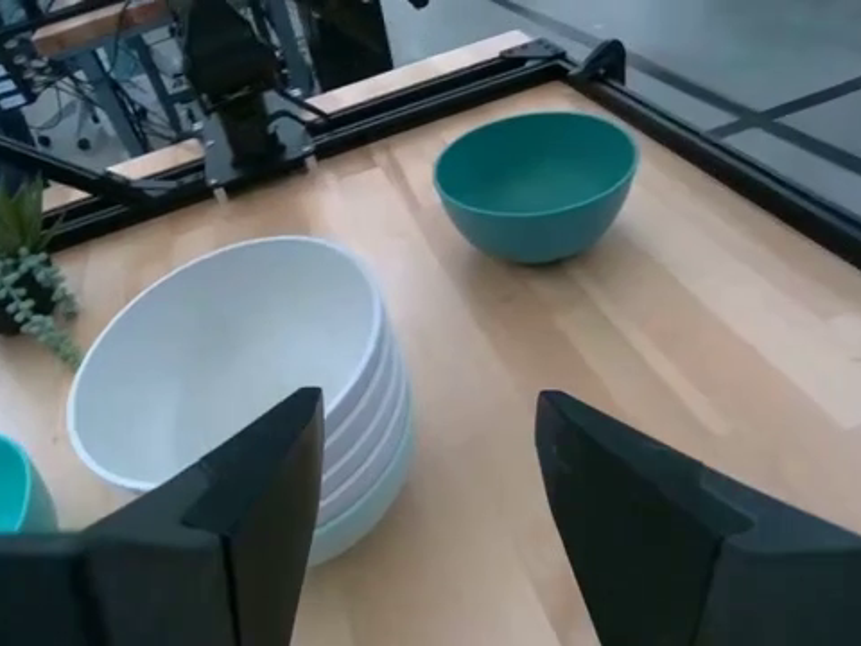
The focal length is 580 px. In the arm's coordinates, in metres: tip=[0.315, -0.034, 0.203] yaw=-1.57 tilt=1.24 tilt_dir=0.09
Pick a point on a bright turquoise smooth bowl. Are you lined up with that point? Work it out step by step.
Bright turquoise smooth bowl: pixel (537, 171)
Spot straight below the gripper: below the image
Gap right in the image ≈ 0.085 m
Gap up in the image ≈ 0.399 m
Image right, in the arm's axes = (cos(yaw), sin(yaw)) = (cos(-1.57), sin(-1.57)) = (0.001, -1.000)
Image up, in the arm's axes = (-sin(yaw), cos(yaw)) = (1.000, 0.001)
Move = gap right · image right + gap up · image up = 0.085 · (0.001, -1.000) + 0.399 · (1.000, 0.001) = (0.399, -0.085) m
New position = tip + move = (0.315, -0.034) + (0.399, -0.085) = (0.714, -0.119) m
Distance to move = √(0.399² + (-0.085)²) = 0.408 m
Lined up (within 0.02 m)? 0.408 ≥ 0.02, so no
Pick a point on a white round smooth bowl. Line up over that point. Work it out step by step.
White round smooth bowl: pixel (253, 325)
Spot straight below the gripper: below the image
Gap right in the image ≈ -0.110 m
Gap up in the image ≈ 0.169 m
Image right, in the arm's axes = (cos(yaw), sin(yaw)) = (cos(-1.57), sin(-1.57)) = (0.001, -1.000)
Image up, in the arm's axes = (-sin(yaw), cos(yaw)) = (1.000, 0.001)
Move = gap right · image right + gap up · image up = -0.110 · (0.001, -1.000) + 0.169 · (1.000, 0.001) = (0.169, 0.110) m
New position = tip + move = (0.315, -0.034) + (0.169, 0.110) = (0.484, 0.076) m
Distance to move = √(0.169² + 0.110²) = 0.202 m
Already lined up (within 0.02 m)? 0.202 ≥ 0.02, so no
